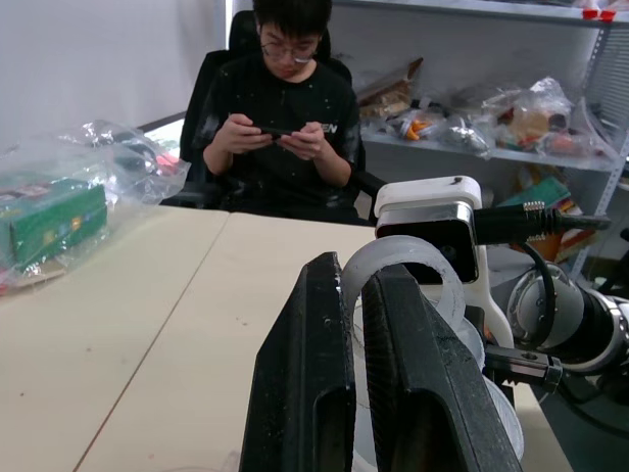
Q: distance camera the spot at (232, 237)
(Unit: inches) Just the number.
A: 24.2
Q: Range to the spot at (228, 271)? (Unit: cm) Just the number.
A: 52.9
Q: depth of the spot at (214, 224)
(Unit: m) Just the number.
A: 0.650
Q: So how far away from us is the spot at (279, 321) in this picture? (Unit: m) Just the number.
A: 0.076
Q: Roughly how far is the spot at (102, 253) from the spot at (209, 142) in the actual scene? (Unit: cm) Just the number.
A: 69.7
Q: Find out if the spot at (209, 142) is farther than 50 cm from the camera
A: yes
